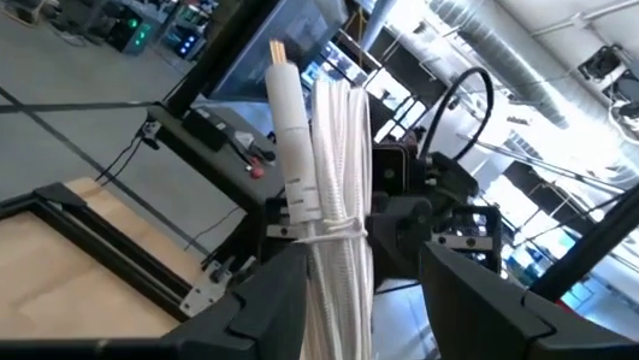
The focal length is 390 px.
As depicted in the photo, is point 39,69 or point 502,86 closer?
point 39,69

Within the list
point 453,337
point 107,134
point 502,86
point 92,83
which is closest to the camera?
point 453,337

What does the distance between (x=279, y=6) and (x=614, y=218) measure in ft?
2.46

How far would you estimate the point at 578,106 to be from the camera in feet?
13.07

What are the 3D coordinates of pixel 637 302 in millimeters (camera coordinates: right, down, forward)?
(3656, 1413, 4341)

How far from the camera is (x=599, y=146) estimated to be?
13.370 ft

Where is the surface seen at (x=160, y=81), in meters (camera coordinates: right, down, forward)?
(-1.955, -1.214, 4.834)

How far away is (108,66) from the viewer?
408.5 cm

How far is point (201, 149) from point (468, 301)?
97.6cm

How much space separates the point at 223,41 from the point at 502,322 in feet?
3.15

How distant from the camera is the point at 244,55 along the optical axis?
0.91m

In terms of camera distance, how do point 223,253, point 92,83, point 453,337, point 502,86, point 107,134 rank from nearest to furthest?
point 453,337 < point 223,253 < point 107,134 < point 92,83 < point 502,86

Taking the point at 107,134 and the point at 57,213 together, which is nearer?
the point at 57,213

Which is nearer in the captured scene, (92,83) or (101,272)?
(101,272)

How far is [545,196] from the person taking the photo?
15.164 ft

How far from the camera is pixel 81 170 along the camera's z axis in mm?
2398

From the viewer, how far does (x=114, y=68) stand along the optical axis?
4187mm

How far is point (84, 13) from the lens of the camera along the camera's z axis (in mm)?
4260

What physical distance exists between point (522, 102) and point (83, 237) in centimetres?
480.0

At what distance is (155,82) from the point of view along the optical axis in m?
4.69

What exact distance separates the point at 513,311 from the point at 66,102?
11.445 feet

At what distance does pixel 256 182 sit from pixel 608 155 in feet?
14.62

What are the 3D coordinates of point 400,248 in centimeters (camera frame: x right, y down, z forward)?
(5.4, 4.6, 25.9)
